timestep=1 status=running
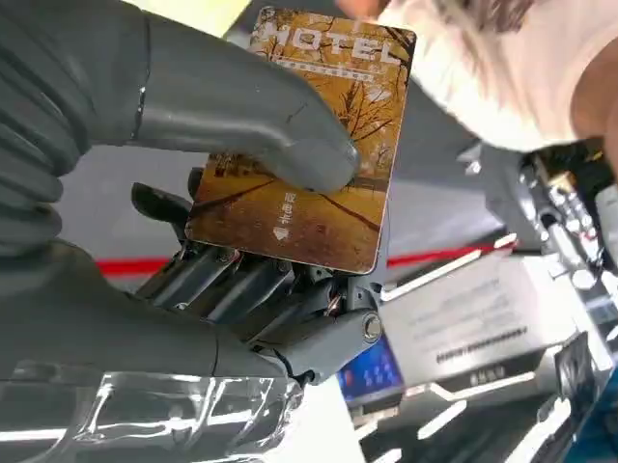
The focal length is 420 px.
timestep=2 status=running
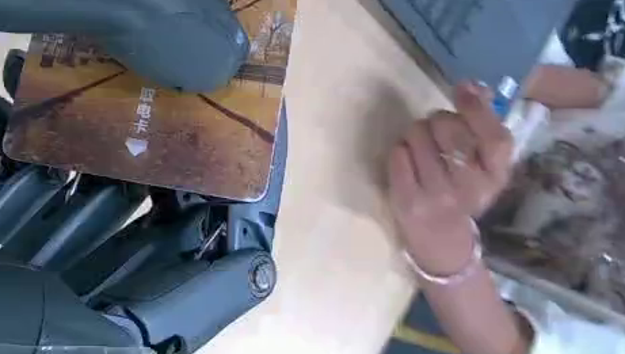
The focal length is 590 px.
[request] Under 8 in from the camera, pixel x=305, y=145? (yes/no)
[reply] no
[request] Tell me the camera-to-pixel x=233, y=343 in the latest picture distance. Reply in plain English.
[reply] The range from the camera to pixel x=233, y=343 in the latest picture is 16.2 in.
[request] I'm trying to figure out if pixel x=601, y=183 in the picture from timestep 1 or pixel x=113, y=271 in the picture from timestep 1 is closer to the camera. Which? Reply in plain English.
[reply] Of pixel x=601, y=183 in the picture from timestep 1 and pixel x=113, y=271 in the picture from timestep 1, the shallower in depth is pixel x=113, y=271 in the picture from timestep 1.
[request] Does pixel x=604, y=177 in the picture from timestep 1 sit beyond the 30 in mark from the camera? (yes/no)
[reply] yes
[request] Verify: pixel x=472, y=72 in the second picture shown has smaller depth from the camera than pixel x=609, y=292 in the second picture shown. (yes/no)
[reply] yes
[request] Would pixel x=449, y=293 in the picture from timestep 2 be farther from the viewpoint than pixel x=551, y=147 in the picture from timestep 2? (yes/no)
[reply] no
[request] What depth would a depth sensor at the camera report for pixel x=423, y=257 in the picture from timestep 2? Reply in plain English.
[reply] The camera is separated from pixel x=423, y=257 in the picture from timestep 2 by 19.3 in.
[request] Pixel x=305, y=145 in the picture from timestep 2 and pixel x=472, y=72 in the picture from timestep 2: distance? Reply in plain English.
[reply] The direct distance between pixel x=305, y=145 in the picture from timestep 2 and pixel x=472, y=72 in the picture from timestep 2 works out to 6.3 in.
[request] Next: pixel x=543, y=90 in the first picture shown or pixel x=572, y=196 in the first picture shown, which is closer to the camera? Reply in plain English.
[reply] Depth-wise, of pixel x=543, y=90 in the first picture shown and pixel x=572, y=196 in the first picture shown, the nearer is pixel x=543, y=90 in the first picture shown.
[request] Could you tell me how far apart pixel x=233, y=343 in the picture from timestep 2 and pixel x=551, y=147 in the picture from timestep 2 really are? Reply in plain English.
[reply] A string stretched from pixel x=233, y=343 in the picture from timestep 2 to pixel x=551, y=147 in the picture from timestep 2 would measure 23.0 in.
